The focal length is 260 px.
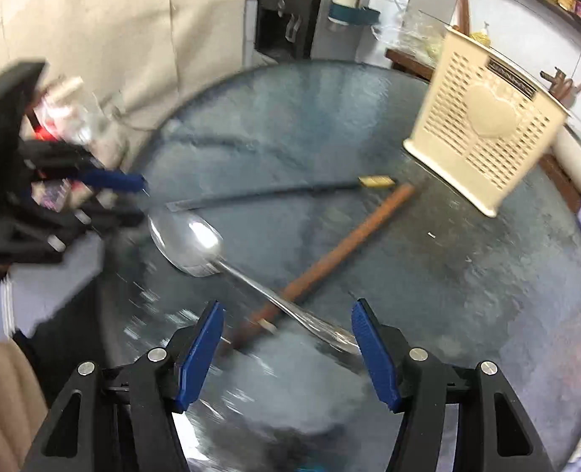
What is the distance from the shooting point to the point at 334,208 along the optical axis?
209mm

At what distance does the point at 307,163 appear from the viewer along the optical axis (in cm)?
23.8

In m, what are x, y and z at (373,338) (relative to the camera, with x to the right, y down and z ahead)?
(0.031, 0.038, 0.087)

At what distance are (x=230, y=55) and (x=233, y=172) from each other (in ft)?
3.174

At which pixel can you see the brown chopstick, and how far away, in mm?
(329, 254), 181 mm

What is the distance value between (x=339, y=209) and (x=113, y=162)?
42.4 centimetres

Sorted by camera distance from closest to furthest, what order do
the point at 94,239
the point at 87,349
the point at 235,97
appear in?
the point at 87,349 → the point at 94,239 → the point at 235,97

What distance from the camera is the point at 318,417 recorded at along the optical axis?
0.120 m

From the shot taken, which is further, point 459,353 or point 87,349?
point 459,353

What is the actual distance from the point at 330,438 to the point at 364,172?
223 millimetres

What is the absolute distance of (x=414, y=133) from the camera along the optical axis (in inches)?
10.06

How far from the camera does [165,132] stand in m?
0.251

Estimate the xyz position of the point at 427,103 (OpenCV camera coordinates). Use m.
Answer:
(0.145, -0.140, 0.220)

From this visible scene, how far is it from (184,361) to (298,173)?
0.621 ft

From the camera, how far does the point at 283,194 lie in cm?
21.1

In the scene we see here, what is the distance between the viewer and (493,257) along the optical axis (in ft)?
0.653

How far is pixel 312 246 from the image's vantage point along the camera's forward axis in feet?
0.609

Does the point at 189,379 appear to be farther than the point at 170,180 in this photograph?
No
